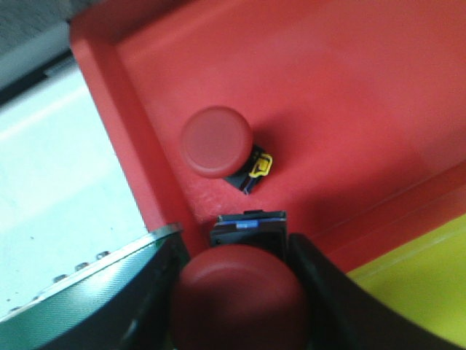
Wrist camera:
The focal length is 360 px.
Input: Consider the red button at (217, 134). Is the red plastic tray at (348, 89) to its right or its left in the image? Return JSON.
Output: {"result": "right"}
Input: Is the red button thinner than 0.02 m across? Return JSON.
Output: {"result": false}
